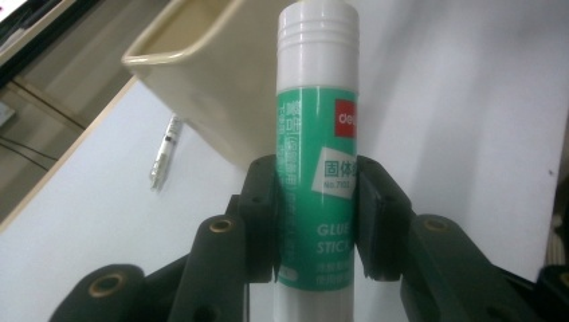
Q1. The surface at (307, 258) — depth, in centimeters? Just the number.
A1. 8.4

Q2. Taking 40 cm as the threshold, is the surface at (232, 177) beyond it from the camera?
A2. No.

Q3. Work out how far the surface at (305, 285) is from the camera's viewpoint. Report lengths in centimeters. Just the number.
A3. 8.4

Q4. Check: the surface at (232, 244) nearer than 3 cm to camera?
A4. No.

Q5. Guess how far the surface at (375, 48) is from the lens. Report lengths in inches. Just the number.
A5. 9.3

